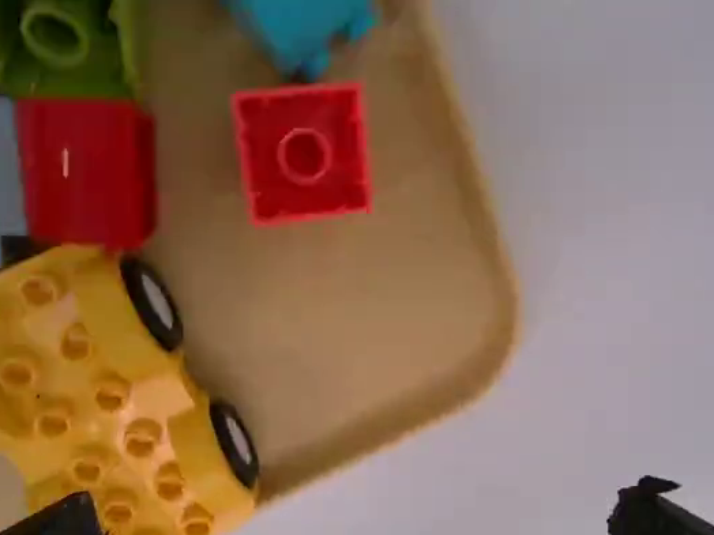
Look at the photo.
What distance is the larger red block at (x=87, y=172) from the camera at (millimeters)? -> Roughly 122 mm.
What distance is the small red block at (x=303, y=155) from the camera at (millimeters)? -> Roughly 134 mm.
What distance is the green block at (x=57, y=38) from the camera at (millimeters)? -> Roughly 119 mm.
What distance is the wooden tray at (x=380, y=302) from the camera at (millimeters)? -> Roughly 172 mm.
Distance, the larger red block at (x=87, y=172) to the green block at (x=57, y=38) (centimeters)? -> approx 3.0 cm
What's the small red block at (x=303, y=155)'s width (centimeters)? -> Around 3.1 cm across.
